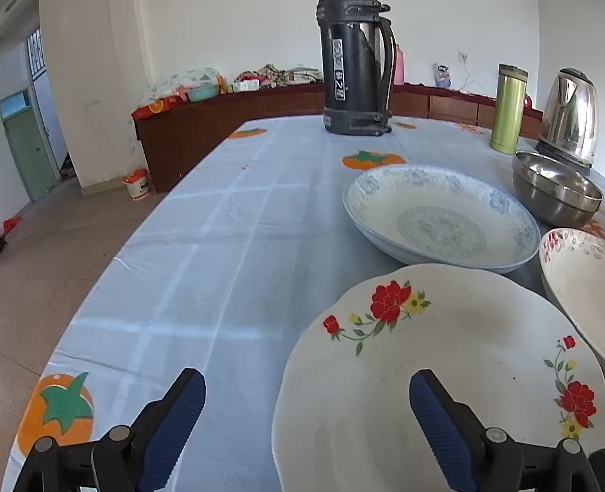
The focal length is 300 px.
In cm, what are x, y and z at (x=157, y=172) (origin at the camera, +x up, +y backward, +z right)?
(73.6, -250.6, -134.9)

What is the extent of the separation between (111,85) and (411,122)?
10.457 ft

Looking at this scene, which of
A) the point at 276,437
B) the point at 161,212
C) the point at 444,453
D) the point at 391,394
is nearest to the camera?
the point at 444,453

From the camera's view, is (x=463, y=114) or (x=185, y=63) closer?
(x=463, y=114)

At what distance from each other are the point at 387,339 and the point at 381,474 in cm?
7.0

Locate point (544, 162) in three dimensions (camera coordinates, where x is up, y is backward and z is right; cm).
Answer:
(12.6, -28.2, 31.4)

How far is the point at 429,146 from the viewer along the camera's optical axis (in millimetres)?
470

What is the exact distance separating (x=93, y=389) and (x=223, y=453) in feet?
0.347

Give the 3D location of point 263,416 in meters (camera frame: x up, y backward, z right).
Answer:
(-0.084, -0.129, -0.020)

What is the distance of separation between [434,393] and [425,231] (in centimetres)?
18.1

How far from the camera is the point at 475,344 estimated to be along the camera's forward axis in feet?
0.471

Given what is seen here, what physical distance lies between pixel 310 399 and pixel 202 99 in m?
2.571

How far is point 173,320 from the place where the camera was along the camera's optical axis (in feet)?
0.619

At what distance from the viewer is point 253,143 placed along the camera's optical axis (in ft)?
1.735

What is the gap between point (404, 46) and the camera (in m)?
1.951

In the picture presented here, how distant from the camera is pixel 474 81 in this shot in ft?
6.433

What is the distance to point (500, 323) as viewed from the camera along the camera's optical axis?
142 millimetres

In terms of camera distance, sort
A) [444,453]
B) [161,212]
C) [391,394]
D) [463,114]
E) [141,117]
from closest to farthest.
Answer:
1. [444,453]
2. [391,394]
3. [161,212]
4. [463,114]
5. [141,117]

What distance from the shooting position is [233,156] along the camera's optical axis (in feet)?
1.559

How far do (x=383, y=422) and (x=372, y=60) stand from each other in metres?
0.537

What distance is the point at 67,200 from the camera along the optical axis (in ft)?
10.633

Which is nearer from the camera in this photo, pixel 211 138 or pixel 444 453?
pixel 444 453

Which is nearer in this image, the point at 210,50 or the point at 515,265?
the point at 515,265
